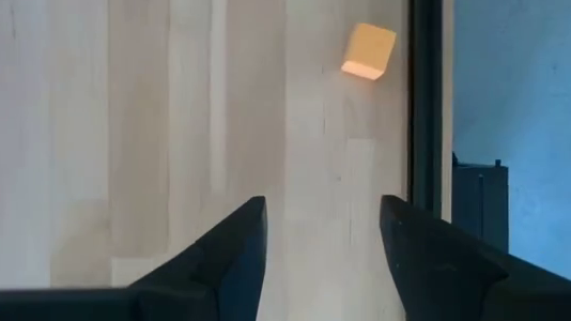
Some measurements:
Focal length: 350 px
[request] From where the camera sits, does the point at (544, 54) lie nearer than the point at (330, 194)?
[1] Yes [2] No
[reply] [2]
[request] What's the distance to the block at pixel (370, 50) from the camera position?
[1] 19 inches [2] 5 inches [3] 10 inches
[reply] [3]
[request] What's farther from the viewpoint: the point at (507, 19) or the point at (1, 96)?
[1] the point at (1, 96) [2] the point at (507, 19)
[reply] [2]
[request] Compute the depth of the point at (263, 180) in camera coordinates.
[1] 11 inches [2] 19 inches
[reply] [1]
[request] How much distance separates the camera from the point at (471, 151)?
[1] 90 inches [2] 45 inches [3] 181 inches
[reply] [2]
